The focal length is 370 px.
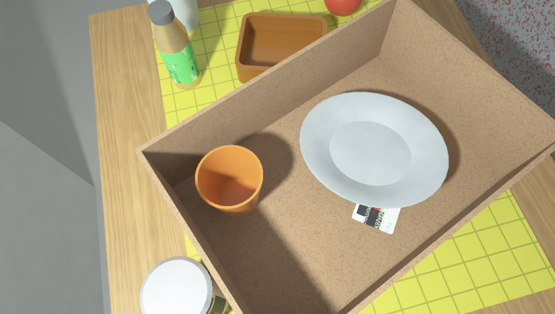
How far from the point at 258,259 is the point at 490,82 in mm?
345

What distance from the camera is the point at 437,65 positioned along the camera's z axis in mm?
489

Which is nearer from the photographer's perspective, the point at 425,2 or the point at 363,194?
the point at 363,194

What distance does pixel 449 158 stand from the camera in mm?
509

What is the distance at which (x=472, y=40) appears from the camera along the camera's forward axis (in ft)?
1.96

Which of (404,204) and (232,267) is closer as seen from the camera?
(404,204)

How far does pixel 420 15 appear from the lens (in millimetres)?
466

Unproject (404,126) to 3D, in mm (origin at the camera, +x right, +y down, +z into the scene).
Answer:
(172, -41, 505)

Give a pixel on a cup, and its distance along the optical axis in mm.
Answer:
(230,179), 501 mm

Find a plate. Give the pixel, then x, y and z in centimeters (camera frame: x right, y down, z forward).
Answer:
(374, 150), at (12.5, -0.9, 48.5)

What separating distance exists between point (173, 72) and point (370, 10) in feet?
0.92

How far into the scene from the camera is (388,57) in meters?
0.57

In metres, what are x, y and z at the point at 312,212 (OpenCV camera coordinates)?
(0.045, 0.071, 0.484)

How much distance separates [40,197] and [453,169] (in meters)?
0.92

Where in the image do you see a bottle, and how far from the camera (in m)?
(174, 45), 0.482 m

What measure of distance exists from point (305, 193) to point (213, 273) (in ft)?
0.62

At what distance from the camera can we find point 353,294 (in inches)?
17.38

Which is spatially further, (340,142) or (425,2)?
(425,2)

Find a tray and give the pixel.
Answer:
(273, 40)

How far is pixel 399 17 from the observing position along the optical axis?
19.66 inches

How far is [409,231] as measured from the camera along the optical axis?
0.47 metres
